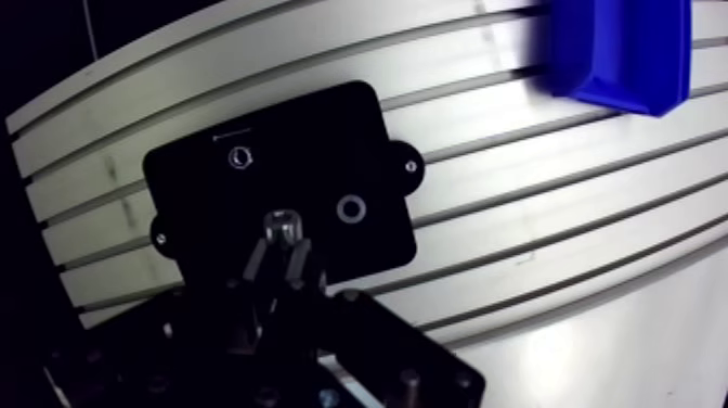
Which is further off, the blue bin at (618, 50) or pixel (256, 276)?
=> The blue bin at (618, 50)
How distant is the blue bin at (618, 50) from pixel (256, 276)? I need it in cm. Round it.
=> 36 cm
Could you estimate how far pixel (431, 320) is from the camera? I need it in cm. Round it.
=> 37 cm
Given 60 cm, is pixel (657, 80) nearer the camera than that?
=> Yes
